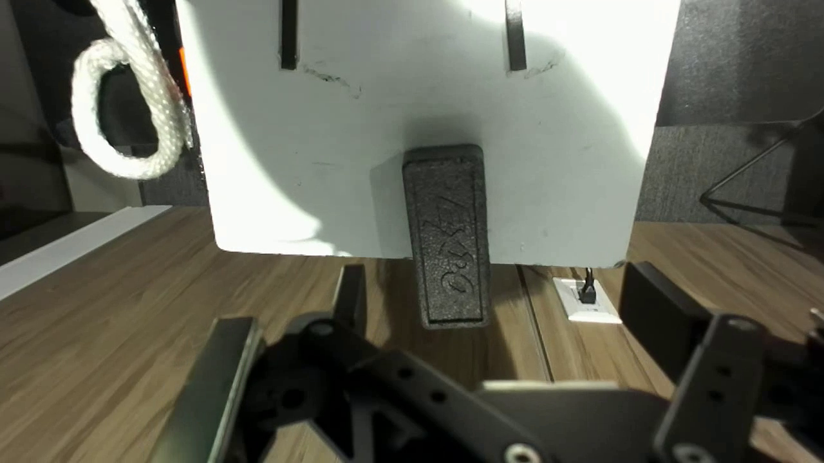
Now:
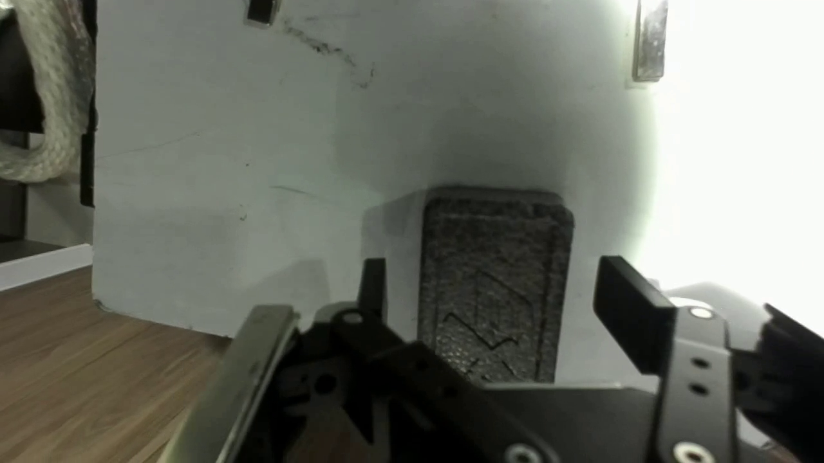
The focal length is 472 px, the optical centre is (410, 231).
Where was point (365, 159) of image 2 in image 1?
[365, 139]
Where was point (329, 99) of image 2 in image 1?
[338, 107]
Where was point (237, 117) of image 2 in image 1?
[284, 125]
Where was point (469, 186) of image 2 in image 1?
[427, 146]
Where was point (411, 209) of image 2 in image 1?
[395, 165]
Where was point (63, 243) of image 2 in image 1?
[109, 209]
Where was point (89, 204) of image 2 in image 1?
[204, 189]
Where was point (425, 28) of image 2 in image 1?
[386, 58]
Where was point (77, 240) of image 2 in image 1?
[121, 205]
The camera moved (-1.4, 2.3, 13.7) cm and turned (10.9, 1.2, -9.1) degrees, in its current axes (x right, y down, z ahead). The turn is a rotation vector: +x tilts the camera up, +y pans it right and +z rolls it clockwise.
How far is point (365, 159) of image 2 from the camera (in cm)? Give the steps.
Same point in image 1: (365, 139)
Lens distortion: small
Without the rotation = (365, 139) rotated by (-10.9, -1.2, 9.1) degrees = (364, 223)
Parallax in y = 223 - 159 = 64 px
Pixels from centre = 223 - 231 = -8 px
Depth = (focal length · move down - pixels from centre · move ahead) / parallax = (472 · 2.3 - (-8) · 13.7) / 64 = (1085.6 - (-109.6)) / 64 = 1195.2 / 64 = 18.7 cm
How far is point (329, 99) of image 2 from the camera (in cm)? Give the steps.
Same point in image 1: (338, 107)
Lens distortion: small
Without the rotation = (338, 107) rotated by (-10.9, -1.2, 9.1) degrees = (343, 189)
Parallax in y = 189 - 99 = 90 px
Pixels from centre = 189 - 231 = -42 px
Depth = (focal length · move down - pixels from centre · move ahead) / parallax = (472 · 2.3 - (-42) · 13.7) / 90 = (1085.6 - (-575.4)) / 90 = 1661 / 90 = 18.5 cm
